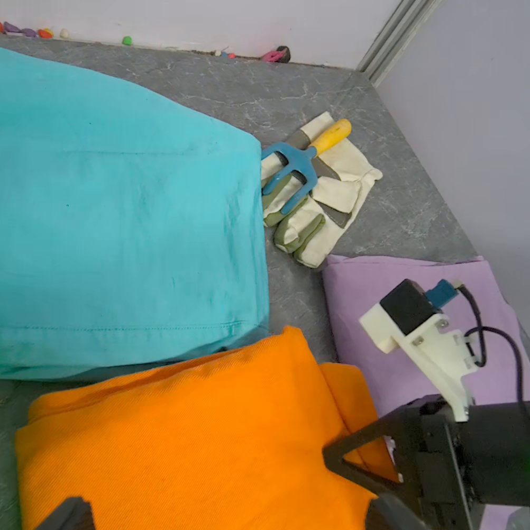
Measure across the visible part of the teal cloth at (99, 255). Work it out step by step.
Physical span ≈ 25.9 cm
Edges: (69, 376), (143, 88)
Span in pixels = sqrt((143 - 69)^2 + (376 - 88)^2) = 297 px
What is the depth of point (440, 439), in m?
0.202
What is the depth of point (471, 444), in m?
0.205
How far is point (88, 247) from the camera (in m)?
0.287
